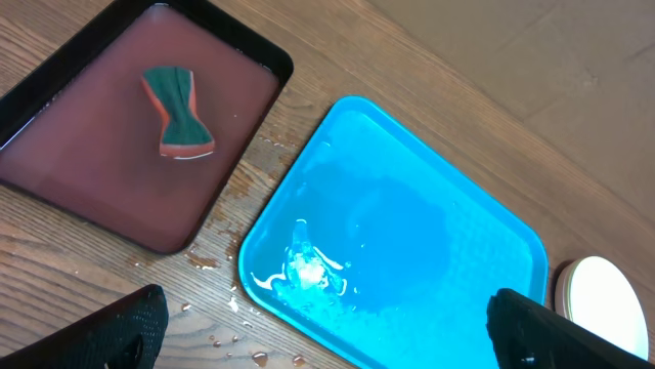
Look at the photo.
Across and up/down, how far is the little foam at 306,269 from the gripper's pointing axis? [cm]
It's 2.4 cm left and 16.9 cm down.
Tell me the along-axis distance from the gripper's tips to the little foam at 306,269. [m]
Roughly 0.215 m.
